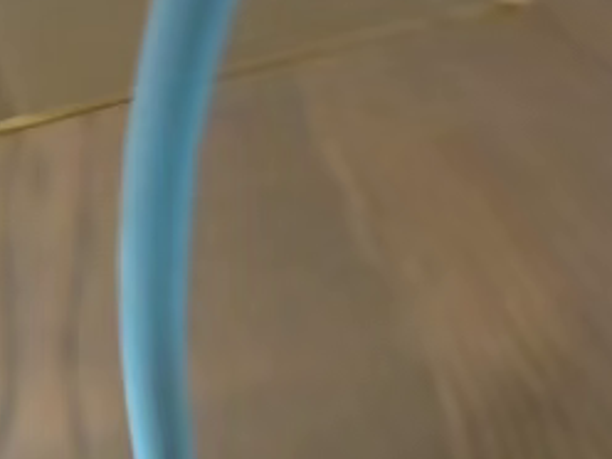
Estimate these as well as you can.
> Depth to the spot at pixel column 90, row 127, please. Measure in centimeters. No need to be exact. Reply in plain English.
The depth at the spot at pixel column 90, row 127 is 71 cm.
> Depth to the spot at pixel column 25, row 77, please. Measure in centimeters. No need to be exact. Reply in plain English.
The depth at the spot at pixel column 25, row 77 is 70 cm.
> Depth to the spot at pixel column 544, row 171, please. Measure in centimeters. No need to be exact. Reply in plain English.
The depth at the spot at pixel column 544, row 171 is 57 cm.
